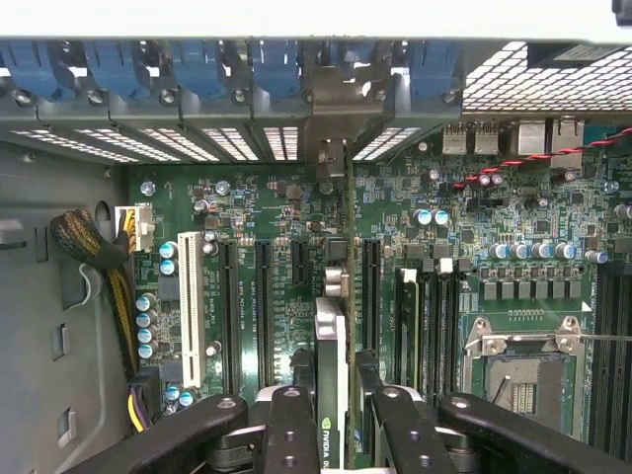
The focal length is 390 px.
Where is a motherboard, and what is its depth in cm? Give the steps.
Pixel: (470, 283)
Opposite edges: (135, 263), (596, 290)
Span in pixels = √((596 - 135)² + (290 - 263)²) = 462 px
Physical span ≈ 27.5 cm
Depth = focal length · physical span / span in pixels = 390 · 27.5 / 462 = 23.2 cm
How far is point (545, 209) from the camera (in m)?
0.229
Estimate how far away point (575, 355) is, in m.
0.236
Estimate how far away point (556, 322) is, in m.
0.234
